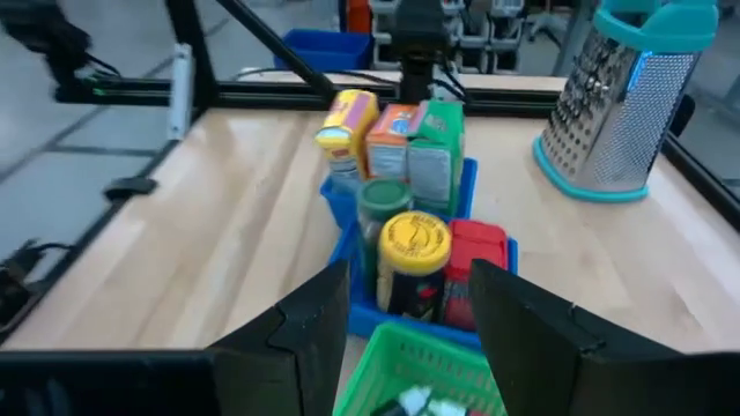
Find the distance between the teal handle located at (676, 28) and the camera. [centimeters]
34.8 centimeters
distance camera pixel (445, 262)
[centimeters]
25.7 centimeters
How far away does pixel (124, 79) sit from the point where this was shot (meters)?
0.676 meters
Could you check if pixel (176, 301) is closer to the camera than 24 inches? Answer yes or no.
Yes
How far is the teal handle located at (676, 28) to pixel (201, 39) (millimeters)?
607 millimeters
